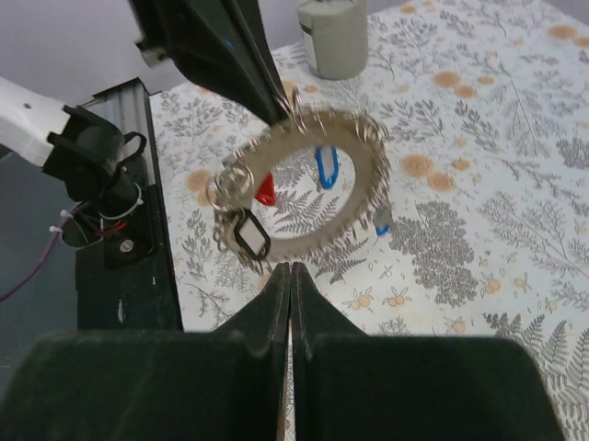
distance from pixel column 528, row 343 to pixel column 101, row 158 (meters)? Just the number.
0.484
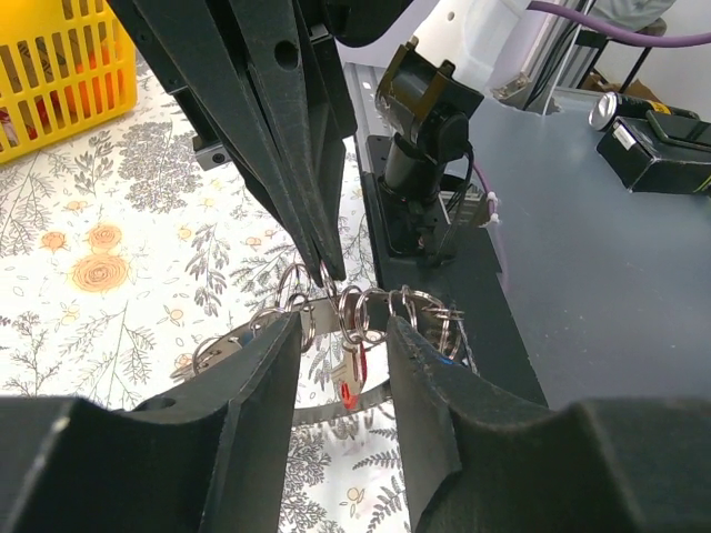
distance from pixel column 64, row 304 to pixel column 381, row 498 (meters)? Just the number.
0.273
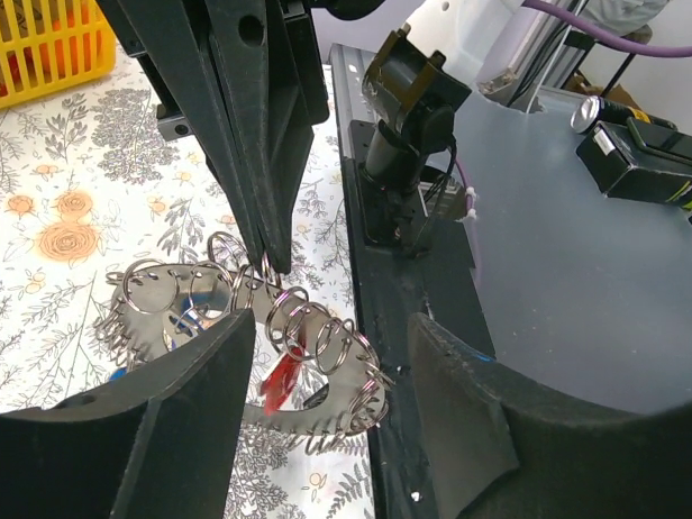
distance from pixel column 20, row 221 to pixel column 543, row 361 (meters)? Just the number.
0.457
